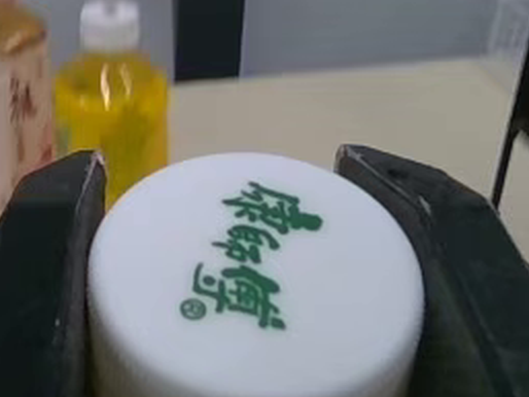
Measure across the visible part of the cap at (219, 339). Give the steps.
Actual size ≈ 2.8 cm
Edge pixels: (91, 339), (416, 339)
Size in the image = 416 - 91 = 325 px
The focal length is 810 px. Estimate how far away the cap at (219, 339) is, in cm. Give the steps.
Distance from the camera = focal length · actual size / size in the image = 810 · 2.8 / 325 = 7.0 cm
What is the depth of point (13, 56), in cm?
44.3
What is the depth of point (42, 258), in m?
0.071
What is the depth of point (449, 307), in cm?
6.7
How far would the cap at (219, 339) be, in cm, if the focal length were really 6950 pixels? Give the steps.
Distance from the camera = focal length · actual size / size in the image = 6950 · 2.8 / 325 = 59.9 cm
